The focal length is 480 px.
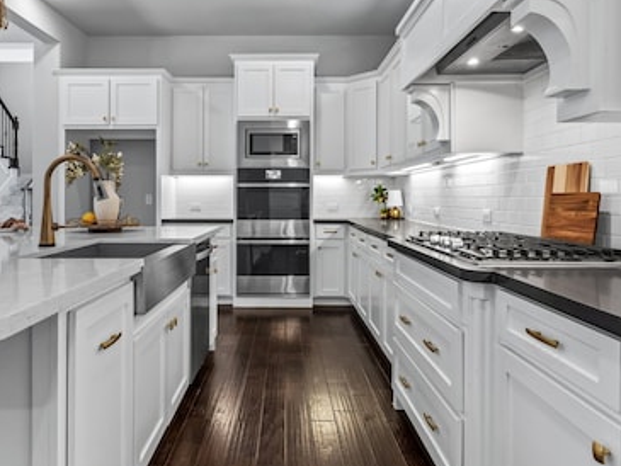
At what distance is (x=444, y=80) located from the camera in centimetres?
264

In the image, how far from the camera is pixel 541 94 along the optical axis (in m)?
2.40

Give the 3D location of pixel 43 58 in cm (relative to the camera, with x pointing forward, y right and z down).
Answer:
(490, -292, -191)

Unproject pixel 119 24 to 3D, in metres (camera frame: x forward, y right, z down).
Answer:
(5.22, -2.21, -2.42)

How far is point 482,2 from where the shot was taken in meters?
1.68

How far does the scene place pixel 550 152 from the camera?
2.36m

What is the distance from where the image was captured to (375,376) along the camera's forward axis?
3.30m

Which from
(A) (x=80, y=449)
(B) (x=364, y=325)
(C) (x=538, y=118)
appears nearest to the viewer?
(A) (x=80, y=449)

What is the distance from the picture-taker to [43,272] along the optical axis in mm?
1378

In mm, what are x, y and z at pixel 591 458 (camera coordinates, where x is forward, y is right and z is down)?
(1153, 629, 503)

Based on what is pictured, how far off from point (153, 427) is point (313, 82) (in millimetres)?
3956

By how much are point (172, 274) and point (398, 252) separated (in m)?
1.18

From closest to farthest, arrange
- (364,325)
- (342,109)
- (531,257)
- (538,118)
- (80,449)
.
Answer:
(80,449) → (531,257) → (538,118) → (364,325) → (342,109)

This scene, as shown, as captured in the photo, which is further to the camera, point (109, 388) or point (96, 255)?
point (96, 255)

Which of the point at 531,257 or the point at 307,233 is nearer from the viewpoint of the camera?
the point at 531,257

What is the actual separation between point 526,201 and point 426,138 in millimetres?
913

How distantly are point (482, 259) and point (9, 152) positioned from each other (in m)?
8.81

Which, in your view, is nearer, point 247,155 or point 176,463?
point 176,463

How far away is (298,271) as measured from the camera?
5.16 metres

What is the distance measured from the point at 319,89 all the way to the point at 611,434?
472cm

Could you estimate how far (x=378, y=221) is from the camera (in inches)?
195

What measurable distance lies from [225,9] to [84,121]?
195cm

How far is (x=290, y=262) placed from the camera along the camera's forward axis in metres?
5.15
